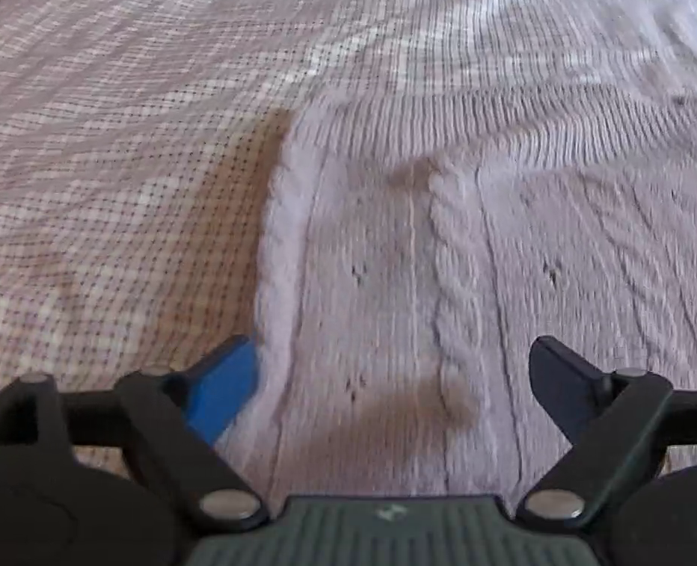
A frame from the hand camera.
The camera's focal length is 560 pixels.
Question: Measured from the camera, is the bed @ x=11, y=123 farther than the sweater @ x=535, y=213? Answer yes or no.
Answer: yes

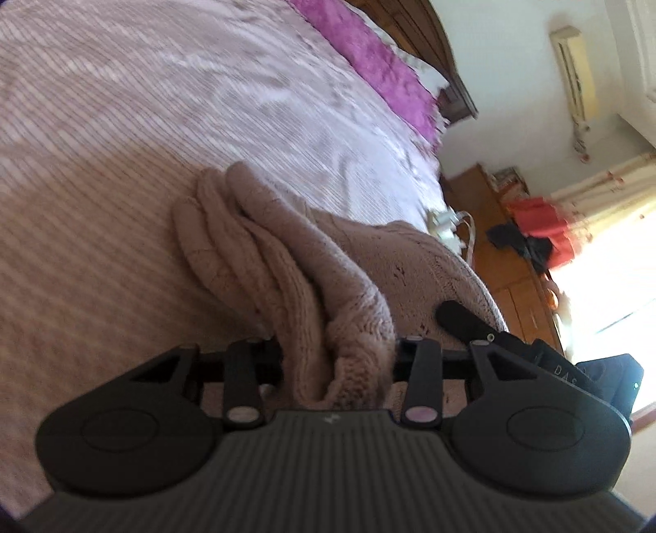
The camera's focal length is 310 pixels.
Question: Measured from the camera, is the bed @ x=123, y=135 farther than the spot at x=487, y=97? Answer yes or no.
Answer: no

